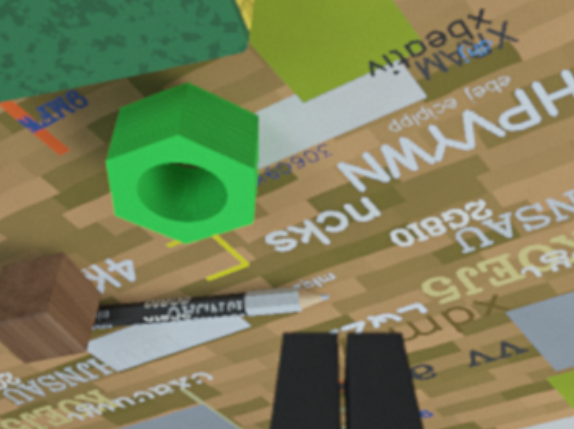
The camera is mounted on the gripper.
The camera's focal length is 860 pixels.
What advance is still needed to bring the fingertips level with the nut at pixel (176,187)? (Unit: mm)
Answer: 101 millimeters.
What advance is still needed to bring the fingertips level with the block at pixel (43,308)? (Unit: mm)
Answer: 89 millimeters.
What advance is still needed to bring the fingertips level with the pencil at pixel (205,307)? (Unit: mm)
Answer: 103 millimeters.
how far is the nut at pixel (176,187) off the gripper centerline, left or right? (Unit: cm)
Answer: 4.0 centimeters left.
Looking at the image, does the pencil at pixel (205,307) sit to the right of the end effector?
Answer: No.
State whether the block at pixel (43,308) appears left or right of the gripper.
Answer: Left.
